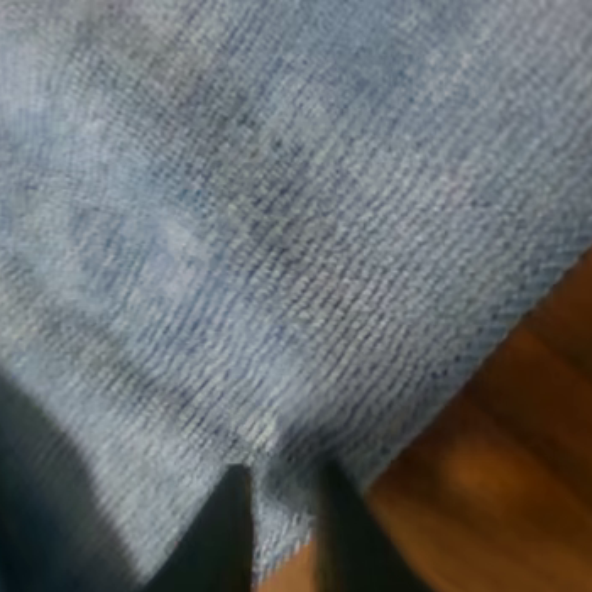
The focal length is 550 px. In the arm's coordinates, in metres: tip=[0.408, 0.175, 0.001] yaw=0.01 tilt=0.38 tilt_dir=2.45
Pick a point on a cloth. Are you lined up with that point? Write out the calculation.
Cloth: pixel (227, 208)
Spot straight below the gripper: (289, 480)
Gap right in the picture ≈ -0.011 m
Gap up in the picture ≈ 0.050 m
Picture right, in the arm's axes = (cos(yaw), sin(yaw)) = (cos(0.01), sin(0.01)) = (1.000, 0.010)
Picture up, in the arm's axes = (-sin(yaw), cos(yaw)) = (-0.010, 1.000)
Move = gap right · picture right + gap up · picture up = -0.011 · (1.000, 0.010) + 0.050 · (-0.010, 1.000) = (-0.011, 0.050) m
Target = tip + move = (0.408, 0.175) + (-0.011, 0.050) = (0.397, 0.225) m
Distance to move = √((-0.011)² + 0.050²) = 0.051 m
Lined up (within 0.02 m)? 0.051 ≥ 0.02, so no
